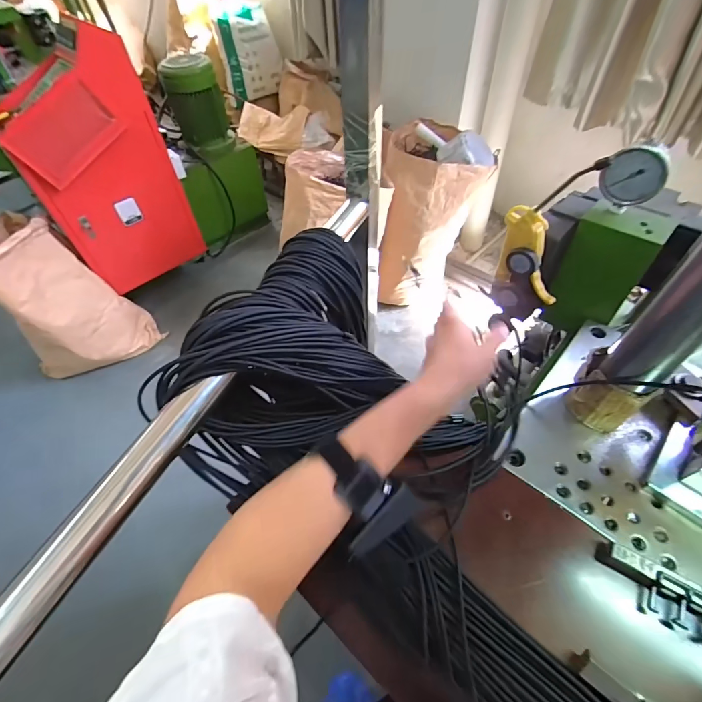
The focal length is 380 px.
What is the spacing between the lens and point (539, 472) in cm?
41.5

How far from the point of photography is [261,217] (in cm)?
225.8

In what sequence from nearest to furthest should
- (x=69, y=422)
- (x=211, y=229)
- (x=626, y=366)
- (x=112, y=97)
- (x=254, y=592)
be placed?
(x=254, y=592) < (x=626, y=366) < (x=112, y=97) < (x=69, y=422) < (x=211, y=229)

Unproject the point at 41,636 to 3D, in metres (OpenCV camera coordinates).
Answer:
(-0.291, 0.269, 0.358)

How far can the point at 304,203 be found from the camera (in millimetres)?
1192

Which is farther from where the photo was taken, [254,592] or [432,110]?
[432,110]

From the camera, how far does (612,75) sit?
4.566ft

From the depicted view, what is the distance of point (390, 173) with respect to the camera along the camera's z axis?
4.590 ft

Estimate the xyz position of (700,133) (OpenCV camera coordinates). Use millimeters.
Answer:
(1252, -781, 1363)

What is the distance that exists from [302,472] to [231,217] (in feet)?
6.96

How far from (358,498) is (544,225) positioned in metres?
0.36

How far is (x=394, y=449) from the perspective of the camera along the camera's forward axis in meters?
0.31

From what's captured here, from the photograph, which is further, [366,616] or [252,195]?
[252,195]

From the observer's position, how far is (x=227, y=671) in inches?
7.33

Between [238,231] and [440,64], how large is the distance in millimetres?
1306

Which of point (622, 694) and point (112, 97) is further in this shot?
point (112, 97)

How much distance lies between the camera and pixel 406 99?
156.4 centimetres

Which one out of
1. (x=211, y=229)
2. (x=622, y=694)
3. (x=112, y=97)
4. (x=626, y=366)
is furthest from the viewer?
(x=211, y=229)

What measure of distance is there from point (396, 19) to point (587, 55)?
767mm

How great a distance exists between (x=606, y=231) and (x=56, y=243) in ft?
5.57

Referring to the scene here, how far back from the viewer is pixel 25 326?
53.78 inches

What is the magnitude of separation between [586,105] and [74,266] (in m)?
2.10

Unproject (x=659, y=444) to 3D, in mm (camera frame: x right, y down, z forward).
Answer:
(342, 103, 422)
